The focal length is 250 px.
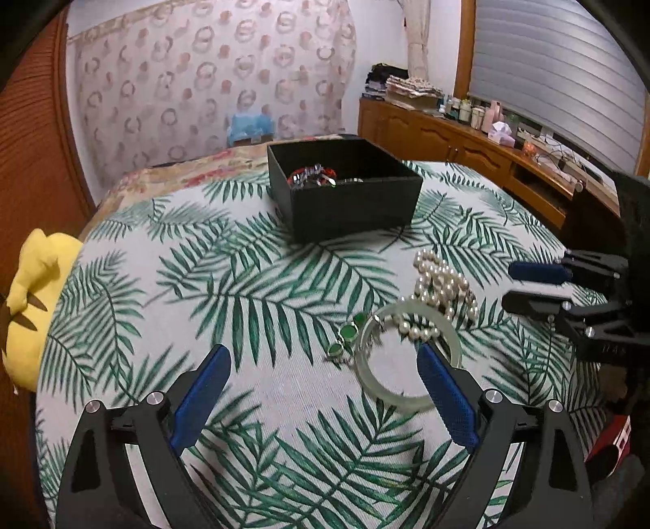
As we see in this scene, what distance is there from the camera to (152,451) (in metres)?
0.04

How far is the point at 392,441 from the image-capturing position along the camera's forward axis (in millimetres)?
114

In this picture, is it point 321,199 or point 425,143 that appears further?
point 425,143

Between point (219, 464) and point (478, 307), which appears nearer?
point (219, 464)

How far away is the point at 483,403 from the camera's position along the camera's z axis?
64 mm

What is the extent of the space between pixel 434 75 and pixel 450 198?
206.0cm

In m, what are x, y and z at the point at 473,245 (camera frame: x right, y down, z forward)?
(0.162, -0.034, 0.237)

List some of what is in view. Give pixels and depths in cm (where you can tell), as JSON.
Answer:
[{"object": "wooden dresser", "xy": [466, 142], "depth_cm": 110.7}, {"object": "black open box", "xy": [345, 191], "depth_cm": 19.4}, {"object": "pearl string", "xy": [442, 289]}, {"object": "yellow plush toy", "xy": [29, 301]}, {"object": "pale green bangle", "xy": [406, 358]}]

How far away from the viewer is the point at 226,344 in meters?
0.15

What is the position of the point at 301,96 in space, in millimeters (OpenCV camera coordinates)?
(-195, -1498, 1674)

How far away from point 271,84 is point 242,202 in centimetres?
195.9

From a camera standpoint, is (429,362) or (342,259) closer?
(429,362)

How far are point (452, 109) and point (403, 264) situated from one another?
1.90 m

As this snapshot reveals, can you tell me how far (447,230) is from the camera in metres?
0.25

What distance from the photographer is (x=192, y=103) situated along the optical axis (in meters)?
1.38

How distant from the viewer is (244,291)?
18.4 centimetres

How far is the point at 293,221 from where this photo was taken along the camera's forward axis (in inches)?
7.90

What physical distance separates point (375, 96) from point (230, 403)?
2.35 metres
